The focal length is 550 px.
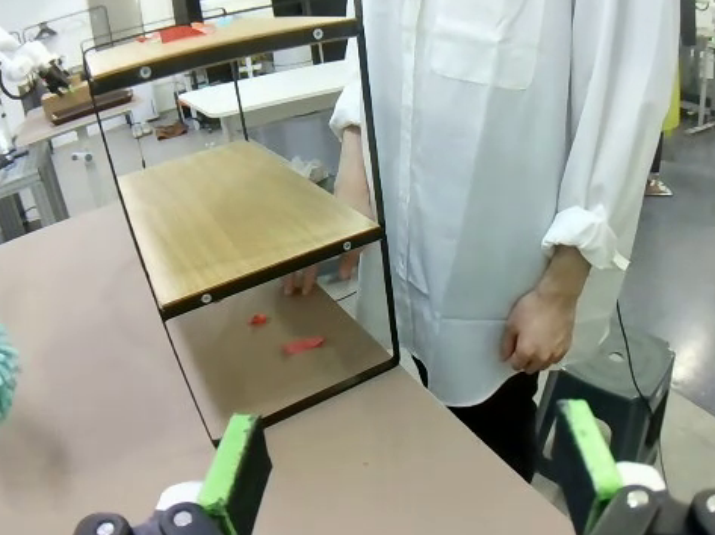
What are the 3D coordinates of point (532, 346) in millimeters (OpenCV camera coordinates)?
(191, 88, 571)

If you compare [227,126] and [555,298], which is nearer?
[555,298]

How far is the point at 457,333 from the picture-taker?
0.71 metres

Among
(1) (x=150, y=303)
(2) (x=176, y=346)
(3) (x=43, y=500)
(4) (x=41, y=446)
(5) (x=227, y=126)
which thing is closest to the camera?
(3) (x=43, y=500)

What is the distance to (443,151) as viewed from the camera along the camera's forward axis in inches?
24.44

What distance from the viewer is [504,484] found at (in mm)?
414

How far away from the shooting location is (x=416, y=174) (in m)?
0.66

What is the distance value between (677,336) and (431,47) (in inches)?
63.57

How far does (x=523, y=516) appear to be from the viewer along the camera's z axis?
1.256 feet

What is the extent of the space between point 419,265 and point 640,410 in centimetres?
68.5

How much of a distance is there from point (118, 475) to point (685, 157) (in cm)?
377.7

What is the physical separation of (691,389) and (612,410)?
648 millimetres

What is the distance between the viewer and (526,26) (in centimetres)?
51.5

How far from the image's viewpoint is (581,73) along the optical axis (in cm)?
51.2

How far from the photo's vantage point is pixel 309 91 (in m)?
1.93

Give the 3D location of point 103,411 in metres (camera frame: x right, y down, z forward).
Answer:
(-0.281, 0.159, 0.543)

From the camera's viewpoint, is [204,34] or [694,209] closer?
[204,34]

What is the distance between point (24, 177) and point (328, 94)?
133.8cm

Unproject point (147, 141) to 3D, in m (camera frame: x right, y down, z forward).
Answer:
(-2.054, -1.218, 4.940)

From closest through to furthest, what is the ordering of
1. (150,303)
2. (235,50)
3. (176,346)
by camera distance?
(235,50) → (176,346) → (150,303)

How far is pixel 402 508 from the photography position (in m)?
0.41

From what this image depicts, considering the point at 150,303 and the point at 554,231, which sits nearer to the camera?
the point at 554,231

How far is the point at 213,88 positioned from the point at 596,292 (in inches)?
79.21
